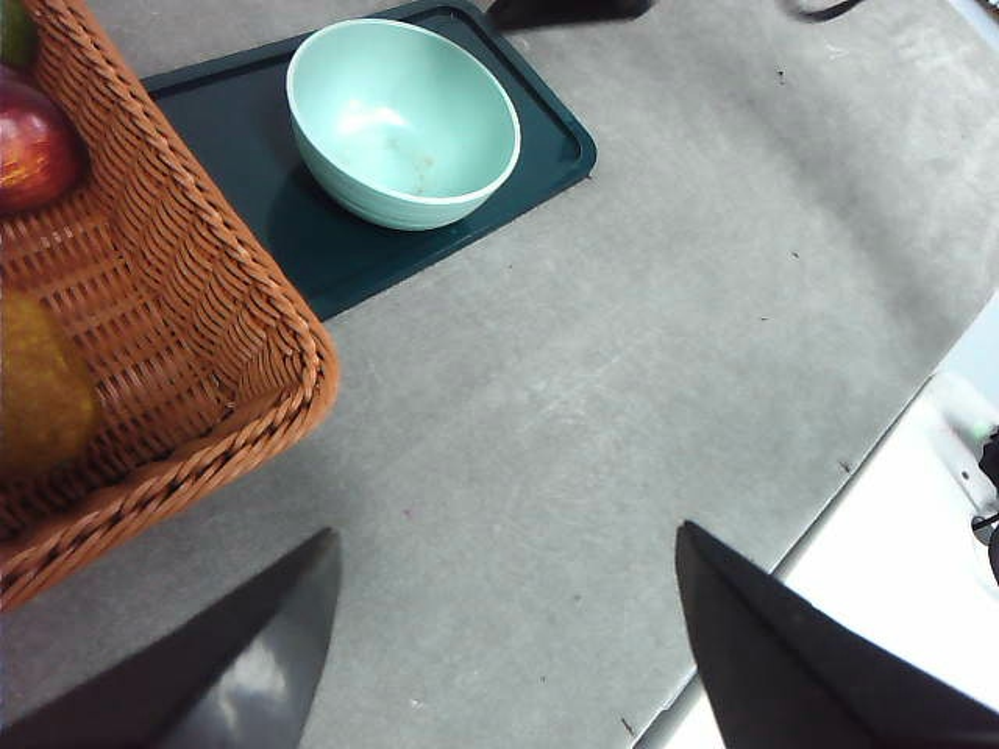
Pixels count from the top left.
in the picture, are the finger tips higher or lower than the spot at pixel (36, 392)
Lower.
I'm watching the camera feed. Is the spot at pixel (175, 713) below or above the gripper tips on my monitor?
Below.
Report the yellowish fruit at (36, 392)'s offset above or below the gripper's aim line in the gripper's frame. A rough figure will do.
Down by 2 centimetres.
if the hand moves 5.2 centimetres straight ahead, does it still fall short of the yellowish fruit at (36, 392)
Yep.
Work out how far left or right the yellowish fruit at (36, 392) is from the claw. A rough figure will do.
Left by 17 centimetres.
